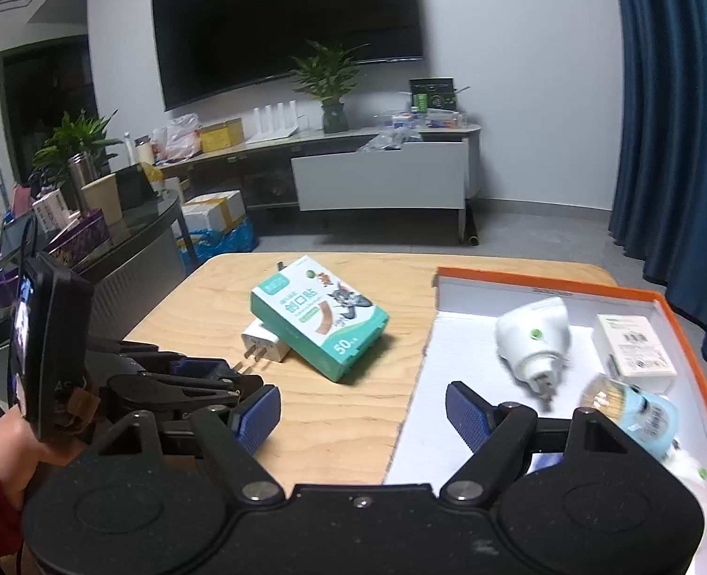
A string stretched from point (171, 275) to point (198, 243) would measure 529 mm.
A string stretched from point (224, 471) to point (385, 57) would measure 1540 mm.
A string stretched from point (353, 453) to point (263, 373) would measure 111 mm.
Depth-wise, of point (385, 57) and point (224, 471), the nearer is point (224, 471).
